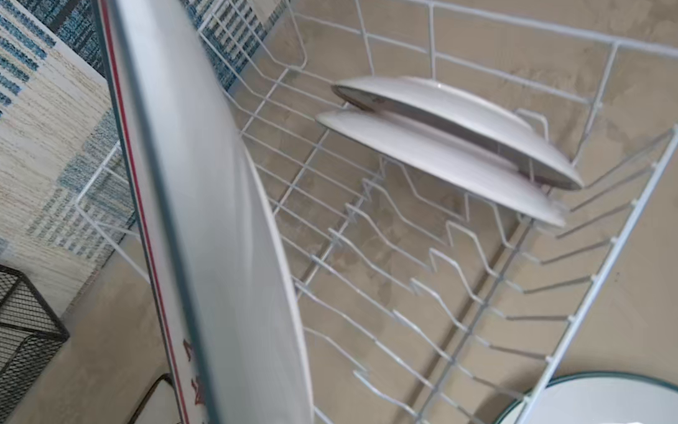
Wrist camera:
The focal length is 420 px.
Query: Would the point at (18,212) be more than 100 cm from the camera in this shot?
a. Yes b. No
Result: b
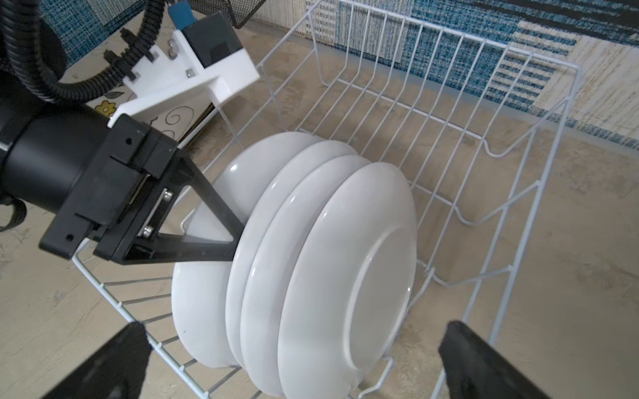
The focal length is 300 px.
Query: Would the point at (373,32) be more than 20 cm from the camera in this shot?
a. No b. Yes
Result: b
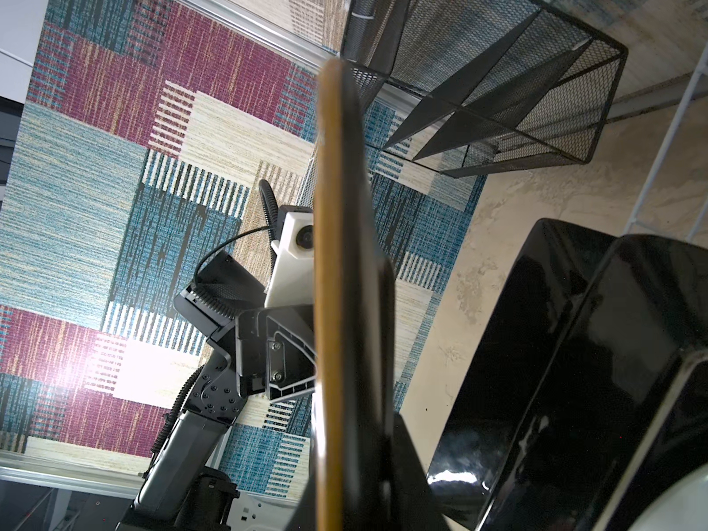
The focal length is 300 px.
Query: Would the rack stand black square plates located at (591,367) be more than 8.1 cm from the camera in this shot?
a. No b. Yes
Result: b
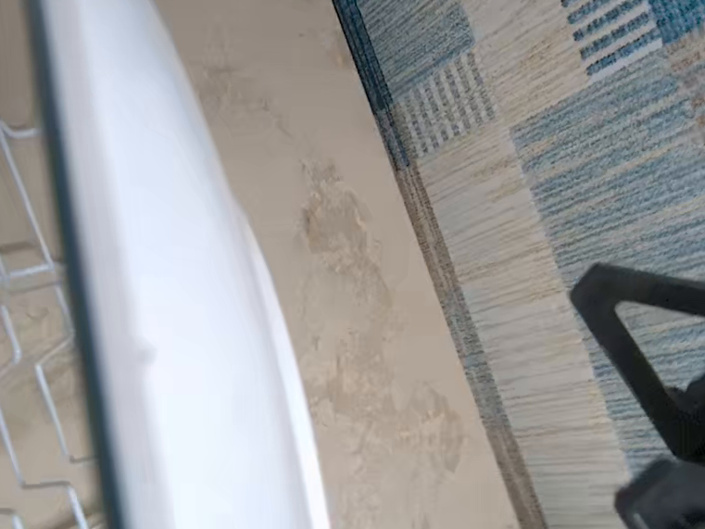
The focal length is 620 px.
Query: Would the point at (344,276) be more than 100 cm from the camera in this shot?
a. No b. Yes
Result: a
